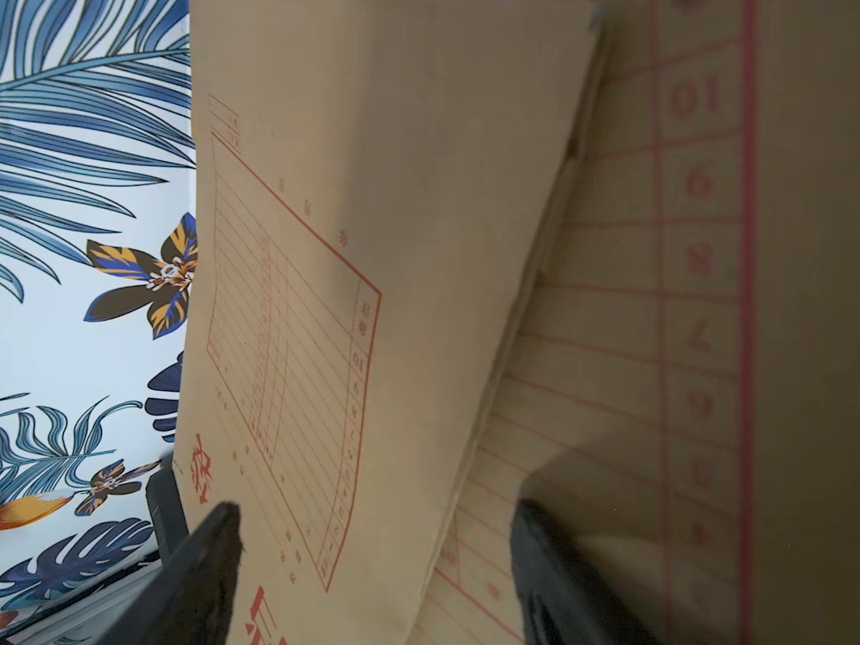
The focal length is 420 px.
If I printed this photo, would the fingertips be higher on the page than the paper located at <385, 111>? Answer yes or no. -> No.
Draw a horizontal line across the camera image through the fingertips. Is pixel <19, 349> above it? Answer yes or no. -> Yes.
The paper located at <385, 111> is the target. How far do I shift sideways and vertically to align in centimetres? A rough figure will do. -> Right by 0 centimeters and up by 8 centimeters.
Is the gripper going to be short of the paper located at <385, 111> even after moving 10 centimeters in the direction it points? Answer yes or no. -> No.
